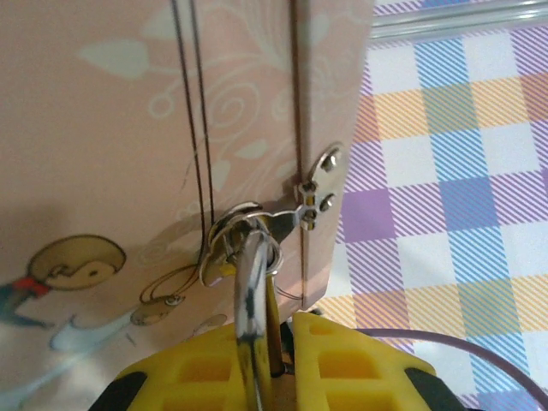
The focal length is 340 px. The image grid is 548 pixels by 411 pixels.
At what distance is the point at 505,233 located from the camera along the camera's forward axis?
1.878ft

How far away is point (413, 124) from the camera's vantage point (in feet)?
2.002

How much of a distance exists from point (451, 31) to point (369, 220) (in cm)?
38.8

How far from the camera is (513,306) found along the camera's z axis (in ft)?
1.820

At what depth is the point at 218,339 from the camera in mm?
76

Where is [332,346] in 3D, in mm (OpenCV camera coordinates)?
(14, 30, 72)

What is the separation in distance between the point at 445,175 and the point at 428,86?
17.0 centimetres

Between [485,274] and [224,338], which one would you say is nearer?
[224,338]

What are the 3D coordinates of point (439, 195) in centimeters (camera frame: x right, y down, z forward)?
(30.1, -1.9, 58.9)

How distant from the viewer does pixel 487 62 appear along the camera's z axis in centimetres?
61.8

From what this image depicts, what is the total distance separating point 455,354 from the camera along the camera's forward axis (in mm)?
551

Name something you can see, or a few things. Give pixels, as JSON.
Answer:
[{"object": "padlock", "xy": [249, 283]}]

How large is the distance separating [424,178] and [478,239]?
0.451ft

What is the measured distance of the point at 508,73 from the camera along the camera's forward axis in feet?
2.011

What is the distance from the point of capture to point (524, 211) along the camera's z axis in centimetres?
57.5

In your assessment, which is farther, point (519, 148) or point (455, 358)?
point (519, 148)

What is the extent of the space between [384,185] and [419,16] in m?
0.314

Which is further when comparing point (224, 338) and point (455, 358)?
point (455, 358)
